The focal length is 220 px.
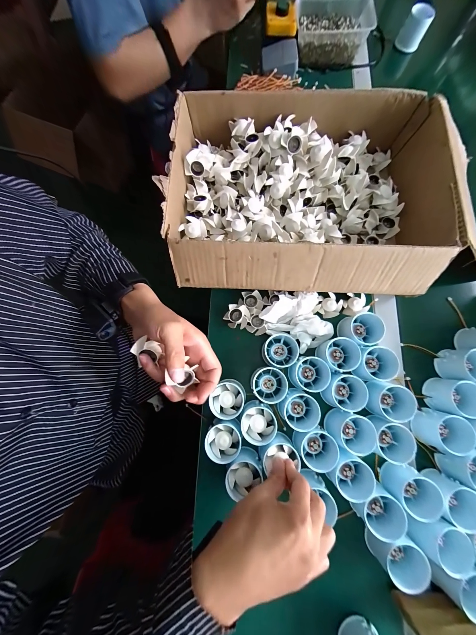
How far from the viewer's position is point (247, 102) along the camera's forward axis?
1.220ft

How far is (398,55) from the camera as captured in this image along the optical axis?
564mm

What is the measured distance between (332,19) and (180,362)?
2.785ft

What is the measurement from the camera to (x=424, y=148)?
369 millimetres

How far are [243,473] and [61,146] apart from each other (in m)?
1.74

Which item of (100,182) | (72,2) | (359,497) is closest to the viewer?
(359,497)

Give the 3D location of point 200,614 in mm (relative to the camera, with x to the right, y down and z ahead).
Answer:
(-32, 249, 182)

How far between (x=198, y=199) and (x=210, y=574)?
46.8cm

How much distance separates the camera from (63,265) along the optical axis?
325 millimetres

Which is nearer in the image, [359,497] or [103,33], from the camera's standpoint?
[359,497]

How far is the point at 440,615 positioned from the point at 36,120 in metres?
2.09

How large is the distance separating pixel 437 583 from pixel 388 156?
27.81 inches

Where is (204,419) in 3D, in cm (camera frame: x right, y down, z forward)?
(-5.5, 16.6, 35.5)

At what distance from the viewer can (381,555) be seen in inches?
11.62

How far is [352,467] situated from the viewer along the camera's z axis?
31.5 cm

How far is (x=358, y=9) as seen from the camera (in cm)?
51.3

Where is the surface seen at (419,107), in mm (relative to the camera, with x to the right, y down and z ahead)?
(303, -351, 363)

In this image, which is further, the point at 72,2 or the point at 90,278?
the point at 72,2

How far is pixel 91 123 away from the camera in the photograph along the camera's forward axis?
1110 millimetres

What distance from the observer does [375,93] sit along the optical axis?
352 millimetres

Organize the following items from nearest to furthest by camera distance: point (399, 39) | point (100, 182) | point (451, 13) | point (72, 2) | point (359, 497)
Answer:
point (359, 497)
point (72, 2)
point (399, 39)
point (451, 13)
point (100, 182)

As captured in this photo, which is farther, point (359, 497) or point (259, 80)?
point (259, 80)

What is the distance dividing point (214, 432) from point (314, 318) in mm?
236
